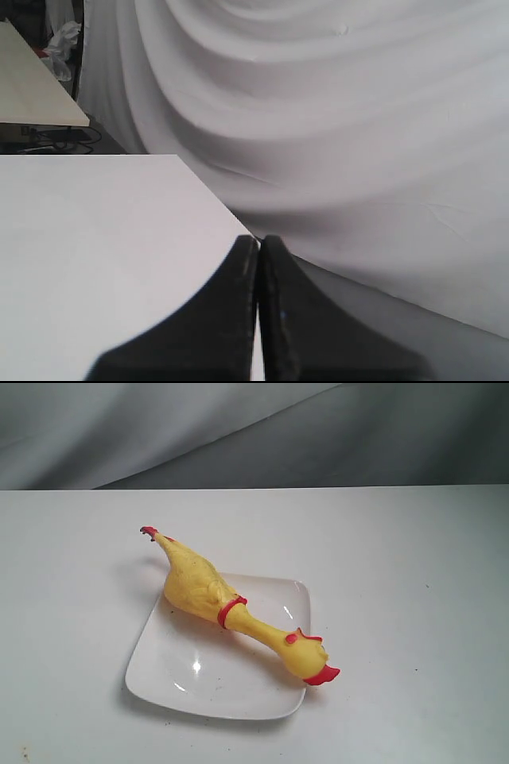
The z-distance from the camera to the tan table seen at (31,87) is 155.8 centimetres.
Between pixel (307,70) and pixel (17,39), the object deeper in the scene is pixel (17,39).
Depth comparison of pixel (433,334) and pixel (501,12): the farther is pixel (433,334).
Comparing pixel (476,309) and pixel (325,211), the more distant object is pixel (325,211).
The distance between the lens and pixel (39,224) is 76.0 centimetres.
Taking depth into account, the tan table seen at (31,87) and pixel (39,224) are 102.2 centimetres apart.
